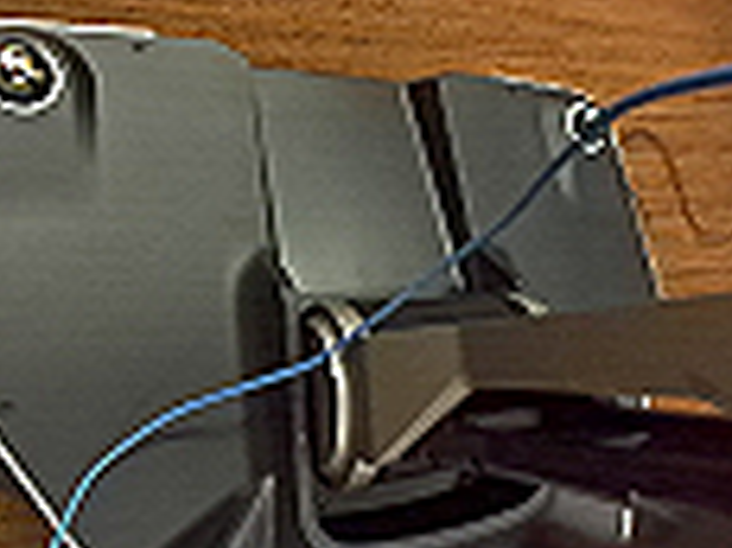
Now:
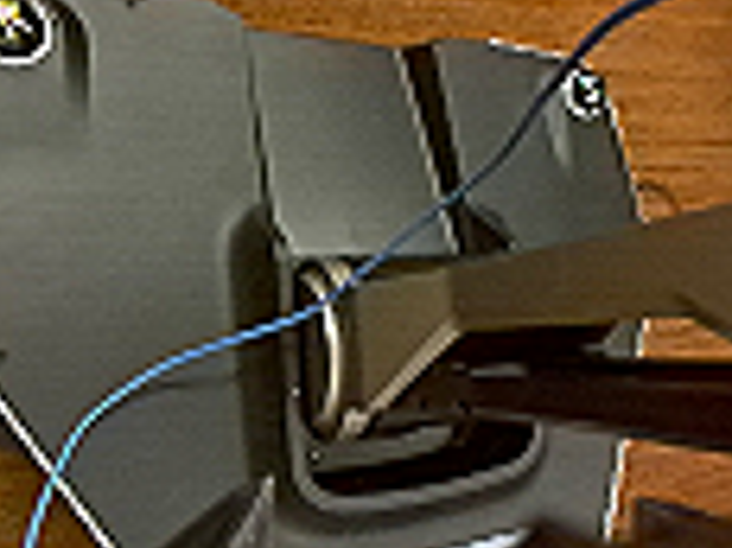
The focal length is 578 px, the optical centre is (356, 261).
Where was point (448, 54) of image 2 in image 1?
[454, 92]
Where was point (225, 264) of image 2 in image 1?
[232, 309]
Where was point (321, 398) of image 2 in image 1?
[329, 447]
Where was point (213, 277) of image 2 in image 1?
[219, 323]
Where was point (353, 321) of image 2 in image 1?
[361, 373]
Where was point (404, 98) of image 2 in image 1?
[410, 139]
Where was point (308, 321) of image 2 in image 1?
[314, 372]
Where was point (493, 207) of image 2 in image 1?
[500, 244]
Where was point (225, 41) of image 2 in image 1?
[232, 83]
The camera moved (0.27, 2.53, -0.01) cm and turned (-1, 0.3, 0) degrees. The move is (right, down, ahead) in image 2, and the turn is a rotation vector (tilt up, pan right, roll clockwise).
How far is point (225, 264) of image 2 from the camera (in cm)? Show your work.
In image 1: (232, 309)
Lens distortion: small
Without the rotation = (232, 309) rotated by (1, -0.3, 0) degrees = (229, 299)
Shift in y = 299 - 264 = 35 px
Pixels from centre = 299 - 261 = 38 px
Depth = (focal length * move down - pixels from centre * move ahead) / shift = (578 * 2.53 - 38 * (-0.01)) / 35 = (1462.34 - (-0.38)) / 35 = 1462.72 / 35 = 41.8 cm
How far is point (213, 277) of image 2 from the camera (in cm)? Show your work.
In image 1: (219, 323)
Lens distortion: small
Without the rotation = (219, 323) rotated by (1, -0.3, 0) degrees = (216, 313)
Shift in y = 313 - 277 = 36 px
Pixels from centre = 313 - 261 = 52 px
Depth = (focal length * move down - pixels from centre * move ahead) / shift = (578 * 2.53 - 52 * (-0.01)) / 36 = (1462.34 - (-0.52)) / 36 = 1462.86 / 36 = 40.6 cm
